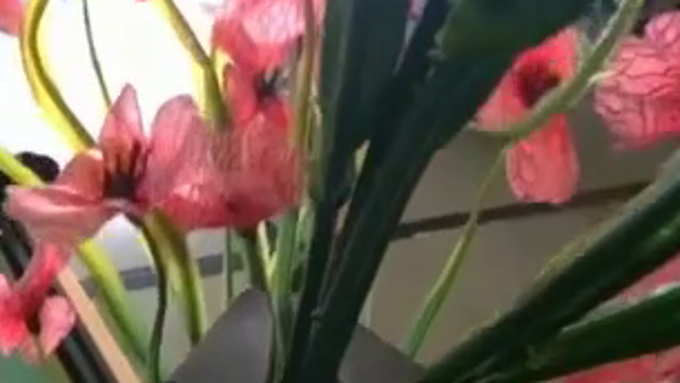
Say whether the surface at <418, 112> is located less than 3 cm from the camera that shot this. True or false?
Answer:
false
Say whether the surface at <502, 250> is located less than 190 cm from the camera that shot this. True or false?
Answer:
false
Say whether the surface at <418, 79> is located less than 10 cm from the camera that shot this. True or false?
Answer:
true
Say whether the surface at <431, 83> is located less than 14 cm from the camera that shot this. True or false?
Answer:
true
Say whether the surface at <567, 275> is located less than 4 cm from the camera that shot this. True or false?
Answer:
false
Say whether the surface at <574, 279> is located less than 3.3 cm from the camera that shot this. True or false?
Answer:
false
